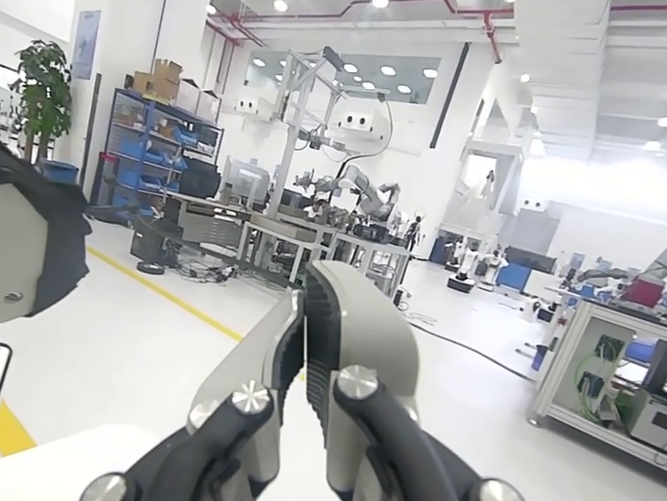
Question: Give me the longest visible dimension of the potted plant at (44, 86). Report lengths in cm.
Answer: Approximately 121cm

